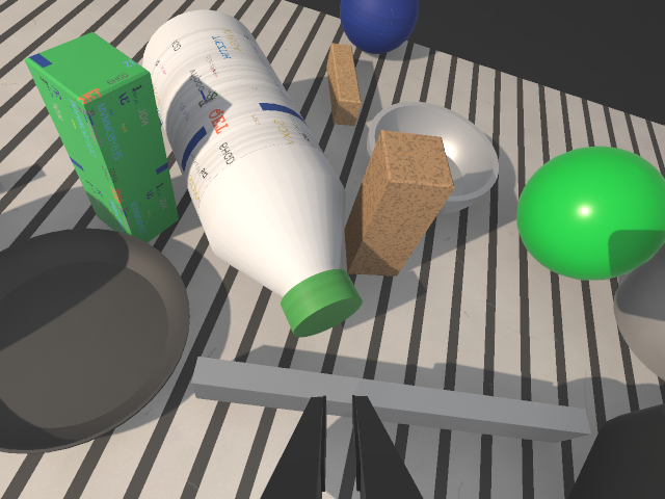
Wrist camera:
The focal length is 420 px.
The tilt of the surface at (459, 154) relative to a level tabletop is 63°.
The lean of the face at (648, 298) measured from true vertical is 7°.
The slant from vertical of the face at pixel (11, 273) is 48°.
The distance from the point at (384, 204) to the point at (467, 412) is 8.7 centimetres.
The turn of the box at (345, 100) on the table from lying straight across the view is 85°.
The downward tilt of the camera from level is 56°.
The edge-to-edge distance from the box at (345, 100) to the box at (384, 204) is 8.3 centimetres.
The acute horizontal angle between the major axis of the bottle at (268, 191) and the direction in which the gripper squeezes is 64°.
